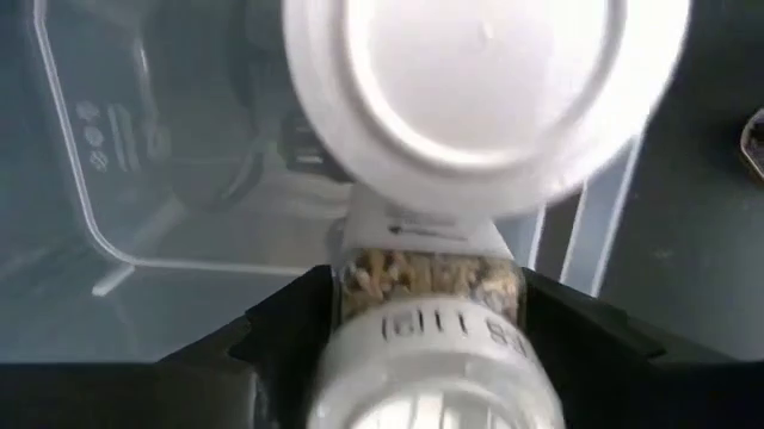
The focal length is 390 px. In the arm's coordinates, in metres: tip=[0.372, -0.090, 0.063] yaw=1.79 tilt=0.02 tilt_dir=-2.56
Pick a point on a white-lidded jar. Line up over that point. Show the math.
White-lidded jar: pixel (430, 280)
Spot straight below the gripper: (412, 211)
Gap right in the image ≈ -0.002 m
Gap up in the image ≈ 0.016 m, ignoring height (the point only appears below the landing spot because of the viewpoint)
Image right, in the arm's axes = (cos(yaw), sin(yaw)) = (cos(1.79), sin(1.79)) = (-0.217, 0.976)
Image up, in the arm's axes = (-sin(yaw), cos(yaw)) = (-0.976, -0.217)
Move = gap right * image right + gap up * image up = -0.002 * (-0.217, 0.976) + 0.016 * (-0.976, -0.217) = (-0.015, -0.005) m
Target = tip + move = (0.372, -0.090) + (-0.015, -0.005) = (0.357, -0.095) m
Distance to move = sqrt((-0.015)^2 + (-0.005)^2) = 0.016 m
Lined up before moving (within 0.02 m)? 0.016 < 0.02, so yes
